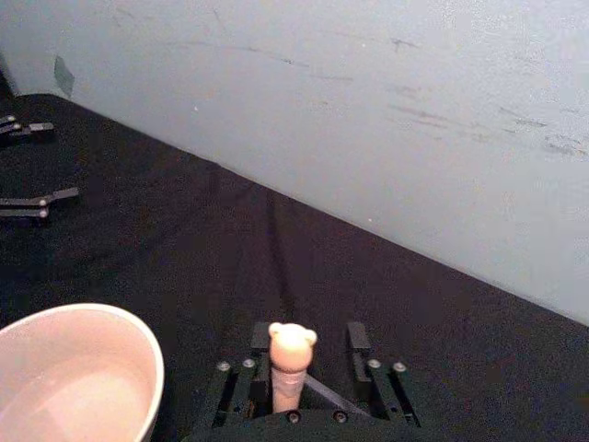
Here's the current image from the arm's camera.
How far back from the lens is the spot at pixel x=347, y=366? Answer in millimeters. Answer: 317mm.
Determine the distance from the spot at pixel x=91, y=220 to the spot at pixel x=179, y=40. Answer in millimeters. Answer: 261mm.
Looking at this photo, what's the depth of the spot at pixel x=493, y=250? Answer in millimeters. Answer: 392mm.
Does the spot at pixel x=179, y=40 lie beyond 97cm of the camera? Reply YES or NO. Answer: NO.
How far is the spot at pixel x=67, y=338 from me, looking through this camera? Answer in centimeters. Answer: 26.6cm.
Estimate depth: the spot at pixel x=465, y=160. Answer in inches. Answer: 14.2in.
